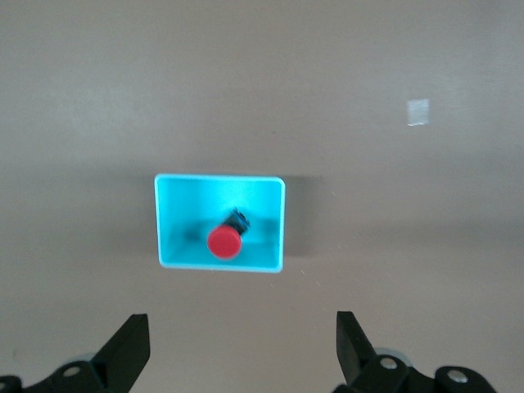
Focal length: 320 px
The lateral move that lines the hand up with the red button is 34 mm to the left.
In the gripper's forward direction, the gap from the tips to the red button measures 185 mm.
